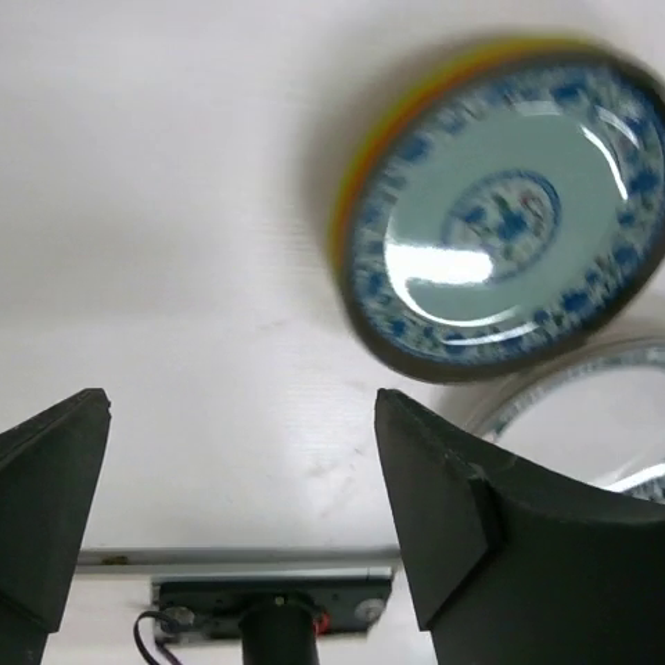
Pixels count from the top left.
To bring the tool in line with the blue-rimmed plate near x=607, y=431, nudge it right.
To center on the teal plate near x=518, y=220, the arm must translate right.
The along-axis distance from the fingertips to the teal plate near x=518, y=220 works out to 106 millimeters.
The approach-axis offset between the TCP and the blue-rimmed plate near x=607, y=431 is 96 millimeters.
